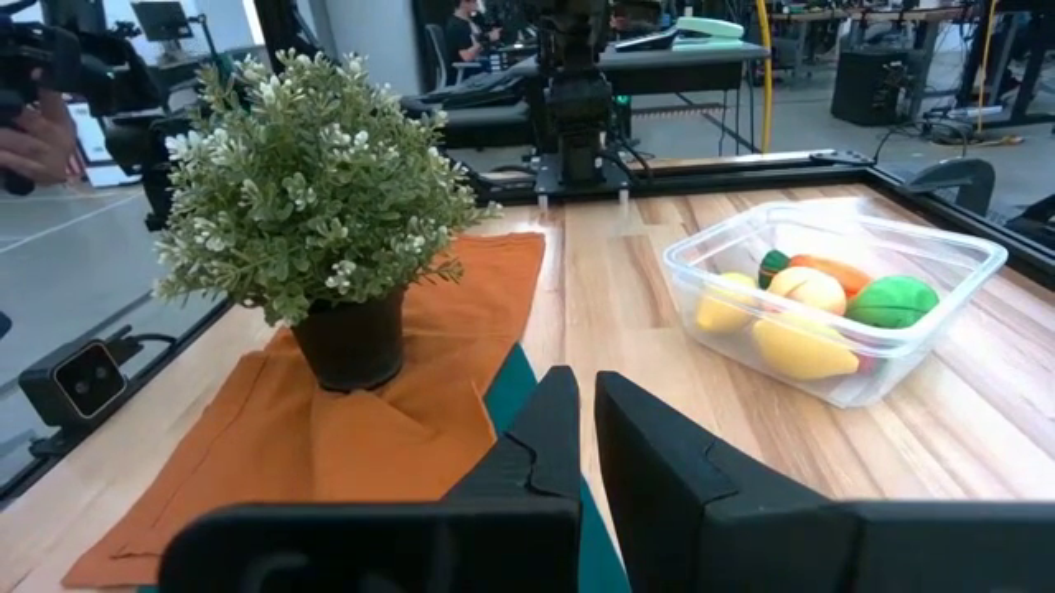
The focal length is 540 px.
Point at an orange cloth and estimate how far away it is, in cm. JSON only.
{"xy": [290, 443], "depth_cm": 33.1}
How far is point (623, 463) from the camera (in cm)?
8.2
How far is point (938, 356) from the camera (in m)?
0.36
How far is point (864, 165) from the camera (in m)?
0.70
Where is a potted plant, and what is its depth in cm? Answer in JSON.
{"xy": [323, 205], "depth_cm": 26.9}
